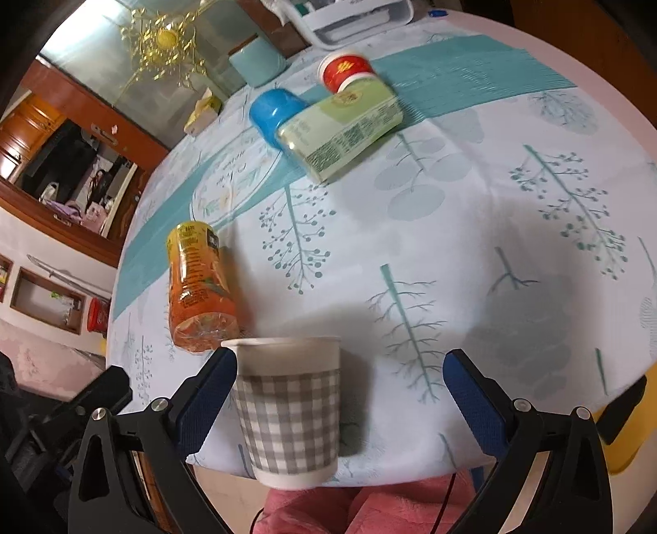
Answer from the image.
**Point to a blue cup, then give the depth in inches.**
(275, 110), 10 inches

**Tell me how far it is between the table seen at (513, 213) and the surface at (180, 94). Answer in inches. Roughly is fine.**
About 39 inches.

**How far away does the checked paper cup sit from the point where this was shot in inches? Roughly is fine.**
About 5 inches.

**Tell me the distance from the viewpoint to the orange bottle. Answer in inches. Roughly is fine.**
About 8 inches.

